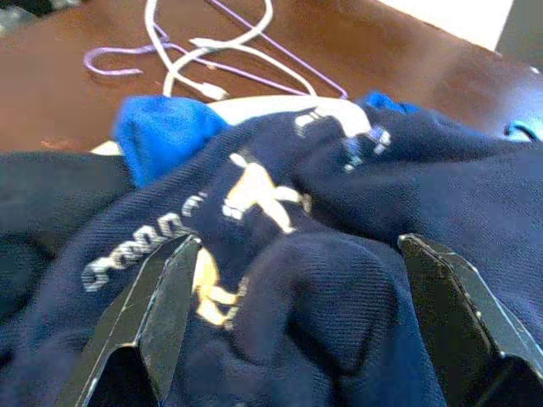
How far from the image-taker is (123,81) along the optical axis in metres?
0.327

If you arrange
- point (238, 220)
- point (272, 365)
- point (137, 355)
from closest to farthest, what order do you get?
point (137, 355) < point (272, 365) < point (238, 220)

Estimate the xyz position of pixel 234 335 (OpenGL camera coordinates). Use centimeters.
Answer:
(-1.3, -4.4, -11.3)

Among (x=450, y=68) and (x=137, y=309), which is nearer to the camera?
(x=137, y=309)

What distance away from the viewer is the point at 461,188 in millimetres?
146

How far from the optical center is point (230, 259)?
14.7cm

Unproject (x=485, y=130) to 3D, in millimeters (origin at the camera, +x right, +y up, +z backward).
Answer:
(238, 82, -380)

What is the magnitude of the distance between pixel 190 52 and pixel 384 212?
303mm

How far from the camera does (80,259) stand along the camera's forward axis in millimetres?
135

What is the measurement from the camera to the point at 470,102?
40.8cm

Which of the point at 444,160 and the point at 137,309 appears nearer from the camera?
the point at 137,309

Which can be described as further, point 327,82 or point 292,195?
point 327,82

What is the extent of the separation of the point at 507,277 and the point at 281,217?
0.091 metres

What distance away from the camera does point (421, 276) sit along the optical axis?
95 mm

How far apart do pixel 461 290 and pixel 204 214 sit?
107 millimetres

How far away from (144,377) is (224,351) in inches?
1.83

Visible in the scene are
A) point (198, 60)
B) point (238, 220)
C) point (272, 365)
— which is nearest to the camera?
point (272, 365)

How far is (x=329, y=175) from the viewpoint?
17.5 centimetres

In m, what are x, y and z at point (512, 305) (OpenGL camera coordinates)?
(0.082, -0.035, -0.116)

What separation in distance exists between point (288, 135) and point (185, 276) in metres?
0.109

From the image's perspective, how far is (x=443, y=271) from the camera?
8.5 cm

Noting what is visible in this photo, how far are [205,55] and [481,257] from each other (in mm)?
336

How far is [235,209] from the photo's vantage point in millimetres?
155
